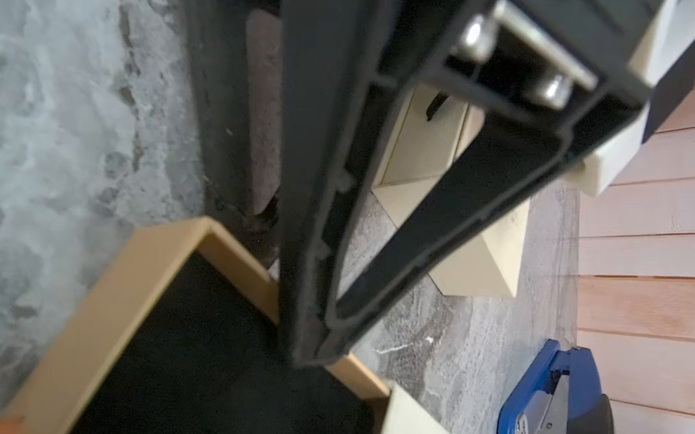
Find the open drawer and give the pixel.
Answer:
(68,362)

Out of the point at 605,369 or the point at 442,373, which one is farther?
the point at 605,369

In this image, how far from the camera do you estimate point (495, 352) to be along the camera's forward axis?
271mm

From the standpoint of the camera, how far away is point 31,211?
0.260 feet

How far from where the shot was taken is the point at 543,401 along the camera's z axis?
314mm

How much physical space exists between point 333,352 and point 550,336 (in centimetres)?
35.8

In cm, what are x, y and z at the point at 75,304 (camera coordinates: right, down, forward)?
(-5.6, 1.7, 8.3)

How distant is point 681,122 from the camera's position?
559mm

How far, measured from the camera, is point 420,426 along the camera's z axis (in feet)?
0.388

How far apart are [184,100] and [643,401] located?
554mm

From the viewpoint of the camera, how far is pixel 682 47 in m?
0.114

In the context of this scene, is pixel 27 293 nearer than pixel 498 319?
Yes

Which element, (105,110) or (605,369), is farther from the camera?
(605,369)

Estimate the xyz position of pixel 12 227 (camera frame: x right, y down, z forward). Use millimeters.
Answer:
(-63, 2, 77)

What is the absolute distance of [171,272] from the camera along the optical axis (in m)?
0.075

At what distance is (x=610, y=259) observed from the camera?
536 millimetres

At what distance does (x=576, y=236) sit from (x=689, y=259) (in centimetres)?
11.8

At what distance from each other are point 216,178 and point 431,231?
0.195 ft
